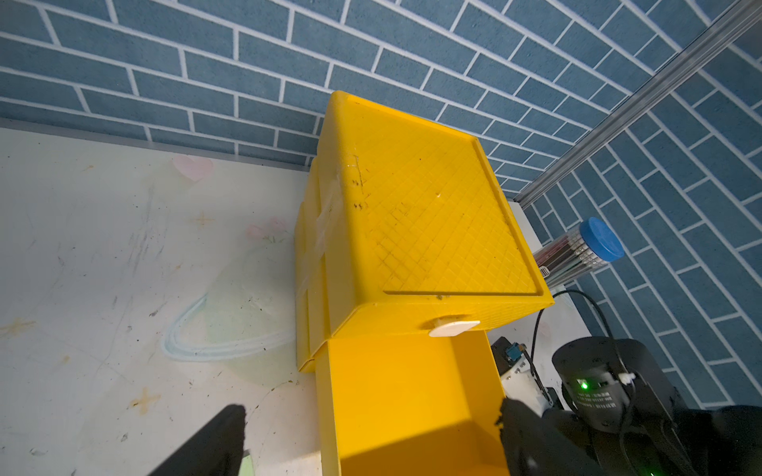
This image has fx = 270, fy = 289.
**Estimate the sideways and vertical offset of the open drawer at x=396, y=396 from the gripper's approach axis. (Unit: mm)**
27 millimetres right, 178 millimetres down.

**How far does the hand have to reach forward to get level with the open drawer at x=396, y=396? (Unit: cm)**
13.8 centimetres.

